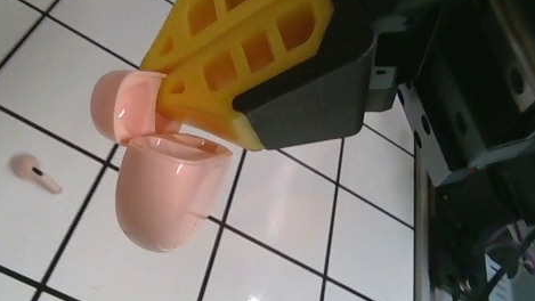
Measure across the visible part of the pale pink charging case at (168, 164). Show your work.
Real span ~ 4.8 cm
Edge pixels: (145, 72), (188, 240)
Apparent span = sqrt((188 - 145)**2 + (240 - 72)**2) = 173 px
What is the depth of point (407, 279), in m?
0.419
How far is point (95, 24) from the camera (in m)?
0.386
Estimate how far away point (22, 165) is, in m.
0.299
